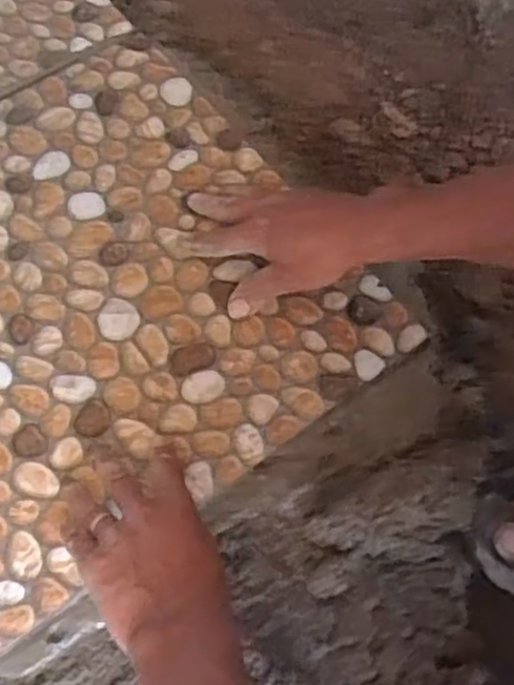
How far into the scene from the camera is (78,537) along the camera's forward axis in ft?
1.440

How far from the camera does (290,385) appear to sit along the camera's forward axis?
0.542 m

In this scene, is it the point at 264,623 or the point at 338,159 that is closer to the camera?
the point at 264,623

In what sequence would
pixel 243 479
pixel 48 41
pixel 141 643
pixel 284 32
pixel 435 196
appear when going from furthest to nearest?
1. pixel 284 32
2. pixel 48 41
3. pixel 243 479
4. pixel 435 196
5. pixel 141 643

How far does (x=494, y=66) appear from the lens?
2.470ft

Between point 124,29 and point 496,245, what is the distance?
0.431m

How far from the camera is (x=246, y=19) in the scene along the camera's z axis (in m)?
0.774

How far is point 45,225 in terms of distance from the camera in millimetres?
576

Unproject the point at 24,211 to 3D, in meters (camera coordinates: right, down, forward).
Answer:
(-0.193, -0.109, 0.575)

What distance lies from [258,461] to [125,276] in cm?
17.8

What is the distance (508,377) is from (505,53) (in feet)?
1.157

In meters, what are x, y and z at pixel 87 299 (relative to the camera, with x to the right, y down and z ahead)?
(-0.133, -0.034, 0.550)

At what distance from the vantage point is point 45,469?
0.492 metres

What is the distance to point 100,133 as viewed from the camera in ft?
2.021

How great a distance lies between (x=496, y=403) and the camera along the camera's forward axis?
0.590 metres

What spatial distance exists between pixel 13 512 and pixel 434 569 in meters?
0.288

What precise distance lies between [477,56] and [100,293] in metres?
0.479

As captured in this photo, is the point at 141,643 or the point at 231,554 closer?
the point at 141,643

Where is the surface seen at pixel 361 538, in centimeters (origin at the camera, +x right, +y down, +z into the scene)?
(6.7, 13.0, 49.1)

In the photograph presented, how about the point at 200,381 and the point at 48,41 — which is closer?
the point at 200,381

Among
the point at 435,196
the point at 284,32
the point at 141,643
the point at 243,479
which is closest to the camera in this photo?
the point at 141,643

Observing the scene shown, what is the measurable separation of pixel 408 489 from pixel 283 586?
105 mm

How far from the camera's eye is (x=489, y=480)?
52.7 cm
